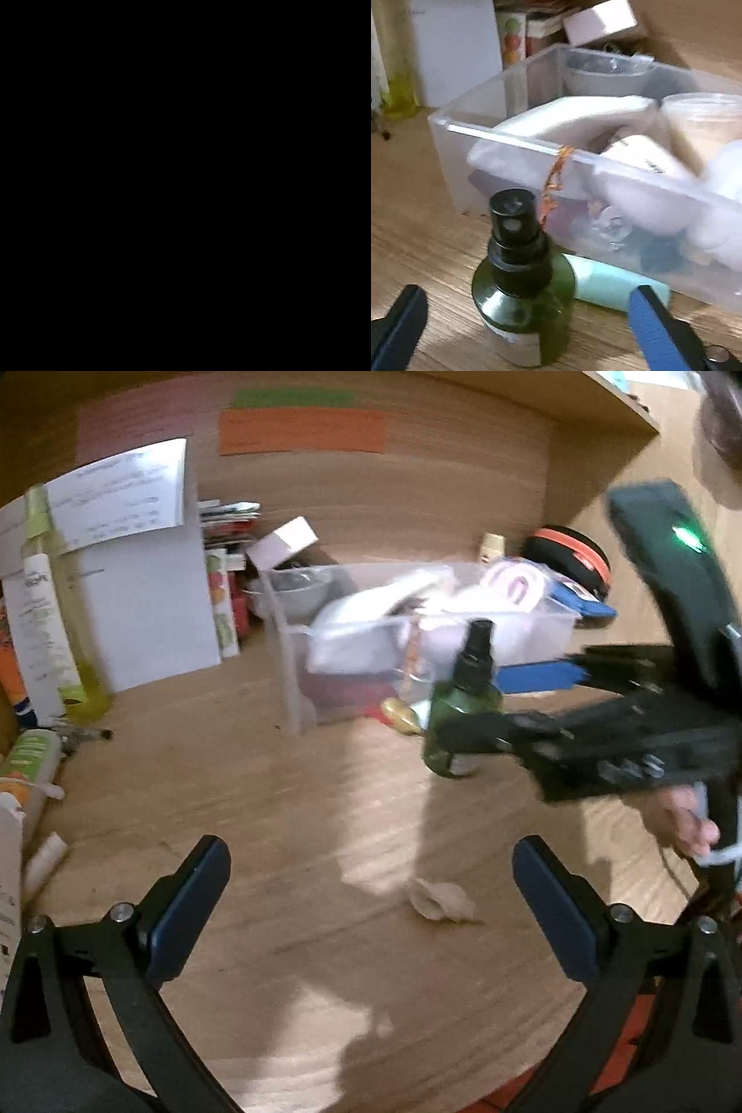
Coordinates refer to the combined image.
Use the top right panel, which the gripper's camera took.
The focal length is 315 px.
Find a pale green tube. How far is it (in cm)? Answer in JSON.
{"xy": [613, 284], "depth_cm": 15.6}
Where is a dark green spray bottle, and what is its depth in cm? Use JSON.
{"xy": [524, 304], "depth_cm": 11.0}
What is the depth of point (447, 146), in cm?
17.7
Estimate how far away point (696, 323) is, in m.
0.15
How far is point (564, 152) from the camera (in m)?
0.14
